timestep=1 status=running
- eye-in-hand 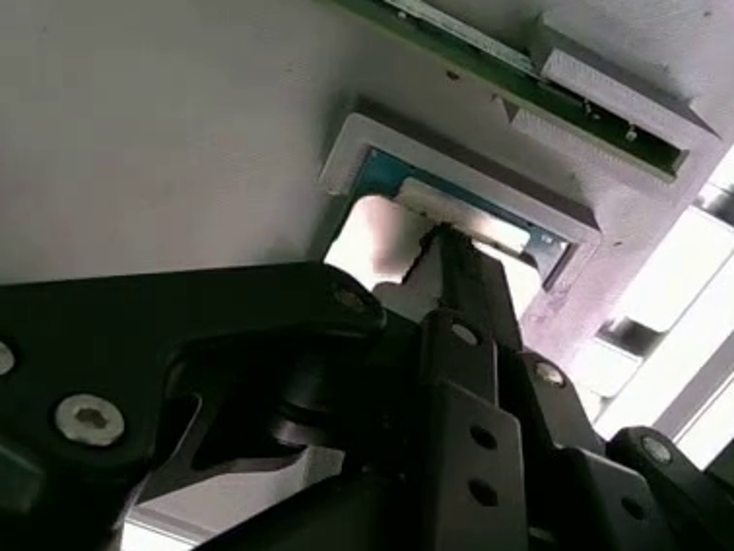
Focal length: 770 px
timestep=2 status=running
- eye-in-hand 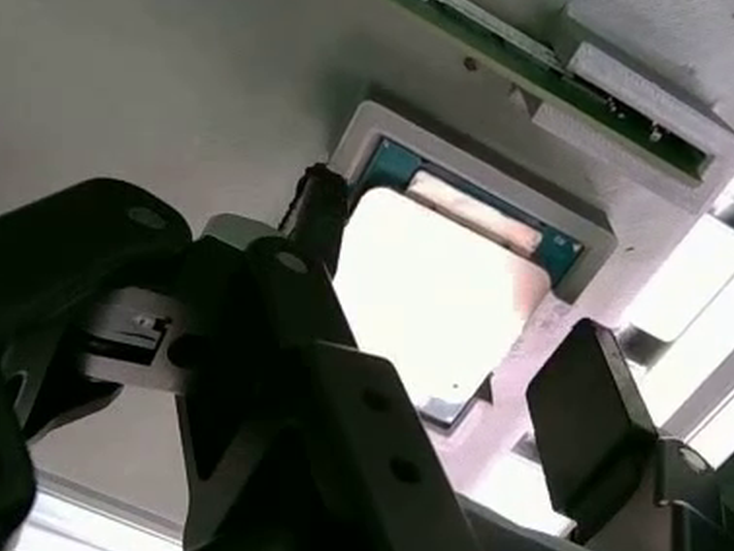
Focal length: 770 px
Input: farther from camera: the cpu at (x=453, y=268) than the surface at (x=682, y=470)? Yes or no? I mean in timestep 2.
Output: Yes.
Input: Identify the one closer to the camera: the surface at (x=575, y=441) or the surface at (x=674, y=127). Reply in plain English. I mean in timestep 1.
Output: Between the surface at (x=674, y=127) and the surface at (x=575, y=441), the nearer to the camera turns out to be the surface at (x=575, y=441).
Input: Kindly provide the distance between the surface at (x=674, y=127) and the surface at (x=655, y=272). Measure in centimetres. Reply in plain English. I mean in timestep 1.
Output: The surface at (x=655, y=272) lies at a distance from the surface at (x=674, y=127) of about 5.5 centimetres.
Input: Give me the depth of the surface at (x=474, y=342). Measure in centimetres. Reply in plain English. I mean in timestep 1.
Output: From the lens, the surface at (x=474, y=342) is about 12.7 centimetres away.
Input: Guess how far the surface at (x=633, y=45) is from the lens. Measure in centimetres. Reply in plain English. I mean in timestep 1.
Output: The z-distance from the camera to the surface at (x=633, y=45) is 15.1 centimetres.
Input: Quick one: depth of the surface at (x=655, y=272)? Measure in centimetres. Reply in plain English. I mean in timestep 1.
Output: The surface at (x=655, y=272) appears at a camera distance of 18.1 centimetres.
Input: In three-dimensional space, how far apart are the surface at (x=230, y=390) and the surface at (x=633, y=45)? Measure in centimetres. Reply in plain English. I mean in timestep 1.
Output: Going straight from the surface at (x=230, y=390) to the surface at (x=633, y=45) covers 10.3 centimetres.
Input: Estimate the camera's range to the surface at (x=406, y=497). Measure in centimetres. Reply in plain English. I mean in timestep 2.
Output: The surface at (x=406, y=497) has a depth from the camera of 7.9 centimetres.
